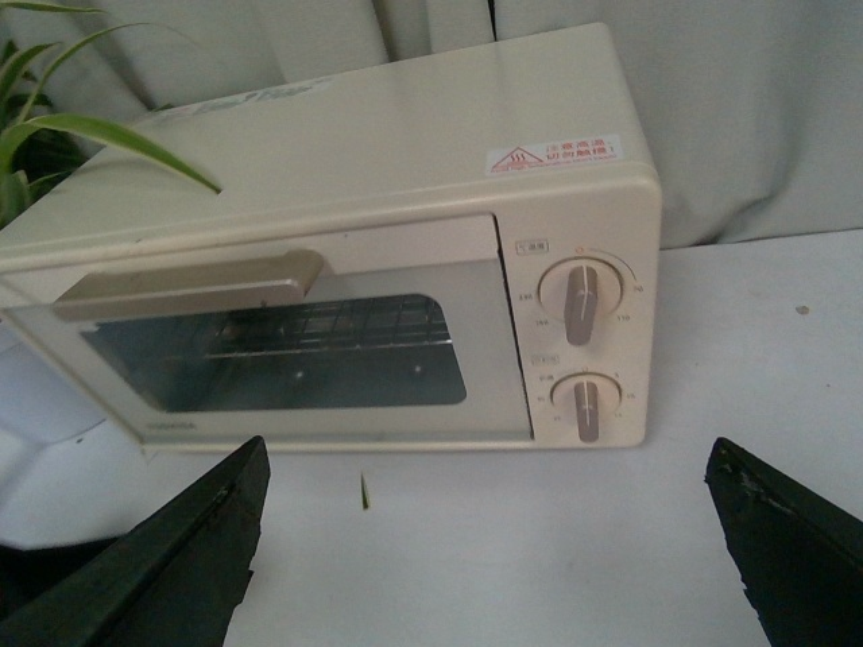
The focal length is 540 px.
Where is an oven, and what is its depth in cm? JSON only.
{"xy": [339, 243], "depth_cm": 23.3}
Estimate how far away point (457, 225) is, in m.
0.219
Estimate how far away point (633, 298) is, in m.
0.232
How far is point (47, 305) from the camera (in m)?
0.288
